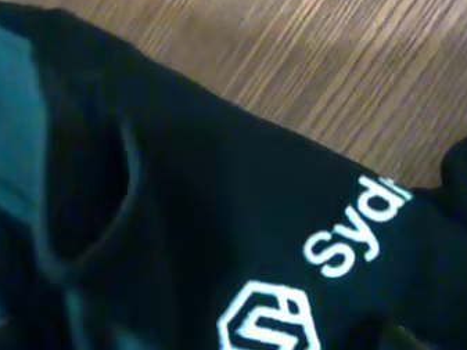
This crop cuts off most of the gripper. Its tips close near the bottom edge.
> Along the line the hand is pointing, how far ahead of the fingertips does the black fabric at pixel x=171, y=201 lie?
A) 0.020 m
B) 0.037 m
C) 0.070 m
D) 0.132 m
B) 0.037 m
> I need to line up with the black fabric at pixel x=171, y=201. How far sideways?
0.011 m left
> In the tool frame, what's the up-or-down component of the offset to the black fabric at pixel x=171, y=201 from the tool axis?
0.014 m up
